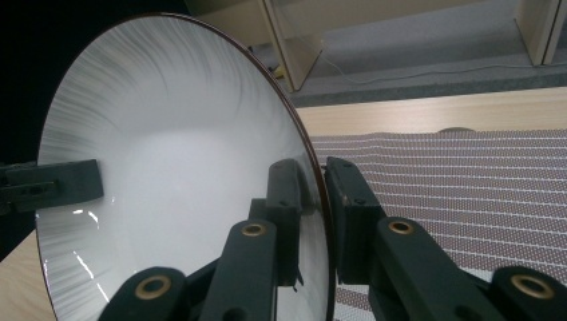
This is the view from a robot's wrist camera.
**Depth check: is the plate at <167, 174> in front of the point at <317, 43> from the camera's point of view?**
Yes

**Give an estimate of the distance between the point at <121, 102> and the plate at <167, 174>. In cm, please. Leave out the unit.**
4.9

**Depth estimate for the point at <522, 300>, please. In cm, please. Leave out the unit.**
4.8

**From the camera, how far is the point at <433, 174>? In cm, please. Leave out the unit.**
27.7

